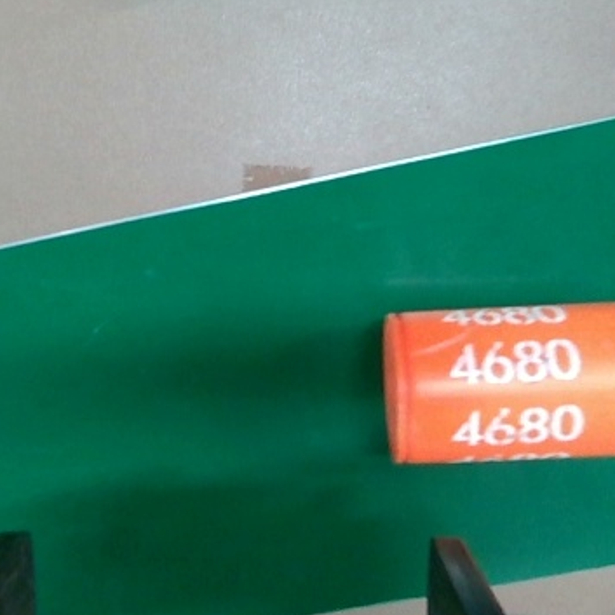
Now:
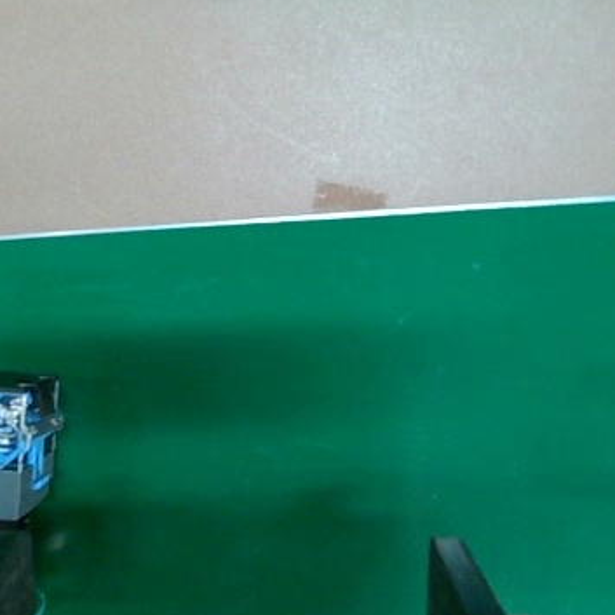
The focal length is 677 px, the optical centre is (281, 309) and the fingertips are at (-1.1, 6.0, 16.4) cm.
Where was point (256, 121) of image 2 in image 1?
[178, 117]
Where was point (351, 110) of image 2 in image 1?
[265, 93]
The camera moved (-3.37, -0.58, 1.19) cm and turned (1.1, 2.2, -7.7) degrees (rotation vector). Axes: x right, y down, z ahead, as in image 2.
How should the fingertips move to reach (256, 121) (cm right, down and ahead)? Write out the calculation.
In image 1: (178, 117)
Lens distortion: small
Without the rotation = (178, 117) rotated by (-1.1, -2.2, 7.7) degrees = (178, 116)
Parallax in x = 178 - 256 = -78 px
Pixels from centre = 178 - 281 = -103 px
Depth = (focal length * move right - pixels from centre * move ahead) / parallax = (677 * (-3.37) - (-103) * 1.19) / (-78) = (-2281.49 - (-122.57)) / (-78) = -2158.92 / (-78) = 27.7 cm
Right of the camera = (x - centre x) * depth / focal length = (256 - 281) * 27.7 / 677 = -1.0 cm
Down from the camera = (y - centre y) * depth / focal length = (121 - 309) * 27.7 / 677 = -7.7 cm
Offset = (right, down, depth) - fingertips = (-1.0, -7.7, 27.7) - (-1.1, 6.0, 16.4) = (0.1, -13.7, 11.3) cm
Between the fingers? no
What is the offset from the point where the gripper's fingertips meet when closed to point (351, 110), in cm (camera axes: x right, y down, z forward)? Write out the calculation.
In image 1: (265, 93)
Lens distortion: small
Without the rotation = (265, 93) rotated by (-1.1, -2.2, 7.7) degrees = (267, 105)
Parallax in x = 267 - 351 = -84 px
Pixels from centre = 267 - 281 = -14 px
Depth = (focal length * move right - pixels from centre * move ahead) / parallax = (677 * (-3.37) - (-14) * 1.19) / (-84) = (-2281.49 - (-16.66)) / (-84) = -2264.83 / (-84) = 27.0 cm
Right of the camera = (x - centre x) * depth / focal length = (351 - 281) * 27.0 / 677 = 2.8 cm
Down from the camera = (y - centre y) * depth / focal length = (110 - 309) * 27.0 / 677 = -7.9 cm
Offset = (right, down, depth) - fingertips = (2.8, -7.9, 27.0) - (-1.1, 6.0, 16.4) = (3.9, -13.9, 10.6) cm
Between the fingers? no
